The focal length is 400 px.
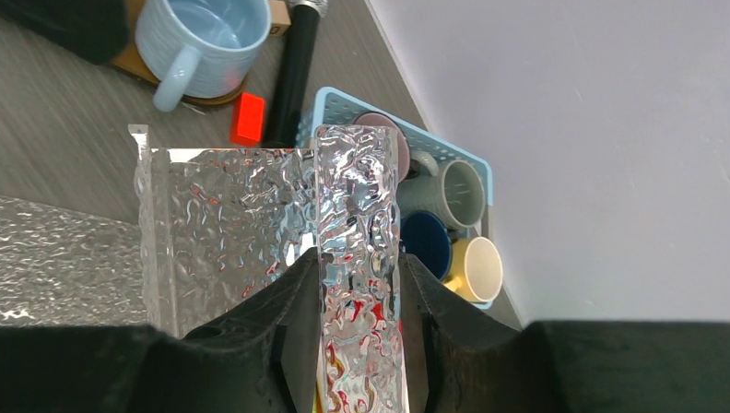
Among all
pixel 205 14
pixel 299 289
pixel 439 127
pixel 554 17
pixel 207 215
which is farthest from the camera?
pixel 439 127

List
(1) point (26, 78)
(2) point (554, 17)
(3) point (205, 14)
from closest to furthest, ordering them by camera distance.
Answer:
(1) point (26, 78) → (3) point (205, 14) → (2) point (554, 17)

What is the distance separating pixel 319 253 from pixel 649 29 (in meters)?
0.488

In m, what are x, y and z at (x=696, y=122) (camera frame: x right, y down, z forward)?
(0.370, -0.094, 0.439)

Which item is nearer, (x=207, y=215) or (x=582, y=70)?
(x=207, y=215)

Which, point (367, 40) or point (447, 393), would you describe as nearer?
point (447, 393)

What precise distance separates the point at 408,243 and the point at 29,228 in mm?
374

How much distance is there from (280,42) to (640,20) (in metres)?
0.410

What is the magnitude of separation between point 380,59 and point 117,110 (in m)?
0.368

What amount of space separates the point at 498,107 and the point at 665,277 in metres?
0.325

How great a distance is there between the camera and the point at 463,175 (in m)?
0.543

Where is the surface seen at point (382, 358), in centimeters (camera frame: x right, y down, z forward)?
(0.6, 5.1, 13.3)

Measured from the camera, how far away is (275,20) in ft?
1.518

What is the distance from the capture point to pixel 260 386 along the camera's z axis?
0.067 meters

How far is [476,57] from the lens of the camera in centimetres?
56.4

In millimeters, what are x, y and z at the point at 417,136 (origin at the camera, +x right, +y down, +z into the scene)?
(67, -87, 502)

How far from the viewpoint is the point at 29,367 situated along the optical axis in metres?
0.032

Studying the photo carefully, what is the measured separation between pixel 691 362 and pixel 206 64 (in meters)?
0.370

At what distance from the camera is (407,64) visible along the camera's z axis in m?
0.632

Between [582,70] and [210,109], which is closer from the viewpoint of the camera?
[210,109]

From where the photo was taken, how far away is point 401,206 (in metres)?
0.529

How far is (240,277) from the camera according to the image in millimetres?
187

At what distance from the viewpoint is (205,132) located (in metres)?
0.419
